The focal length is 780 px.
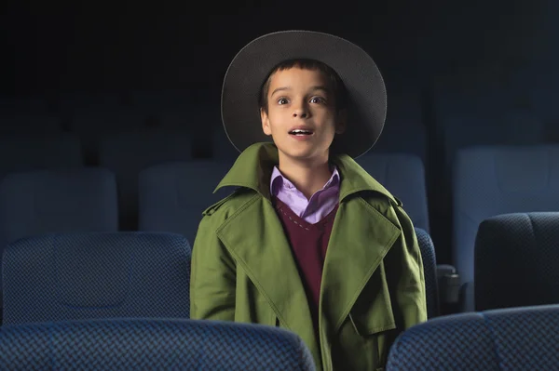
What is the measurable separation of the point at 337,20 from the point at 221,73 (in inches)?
34.9

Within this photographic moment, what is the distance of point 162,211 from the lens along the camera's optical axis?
2.28m

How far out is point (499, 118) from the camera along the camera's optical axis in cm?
365

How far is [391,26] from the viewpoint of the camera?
515cm

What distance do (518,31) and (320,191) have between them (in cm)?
417

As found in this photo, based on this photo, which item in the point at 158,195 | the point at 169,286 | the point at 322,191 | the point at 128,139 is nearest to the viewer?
the point at 322,191

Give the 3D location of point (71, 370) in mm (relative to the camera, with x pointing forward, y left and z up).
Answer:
(733, 195, -174)

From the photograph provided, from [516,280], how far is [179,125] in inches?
97.9

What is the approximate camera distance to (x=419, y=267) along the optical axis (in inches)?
51.5

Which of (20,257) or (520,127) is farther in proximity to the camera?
(520,127)

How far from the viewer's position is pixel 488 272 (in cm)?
156

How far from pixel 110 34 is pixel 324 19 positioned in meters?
1.44

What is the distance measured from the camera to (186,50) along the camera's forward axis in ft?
17.5

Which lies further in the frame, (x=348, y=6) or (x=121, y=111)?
(x=348, y=6)

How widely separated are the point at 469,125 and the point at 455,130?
94 mm

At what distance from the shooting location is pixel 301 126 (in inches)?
48.4

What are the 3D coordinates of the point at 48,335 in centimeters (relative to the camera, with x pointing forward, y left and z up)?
(75, 22, -14)

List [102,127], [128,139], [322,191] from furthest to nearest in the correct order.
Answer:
[102,127]
[128,139]
[322,191]

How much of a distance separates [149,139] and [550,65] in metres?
2.97

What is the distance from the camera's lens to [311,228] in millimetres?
1248

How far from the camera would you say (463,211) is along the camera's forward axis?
2.44m

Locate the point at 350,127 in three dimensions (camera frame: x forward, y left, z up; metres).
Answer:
(1.40, -0.13, 0.10)
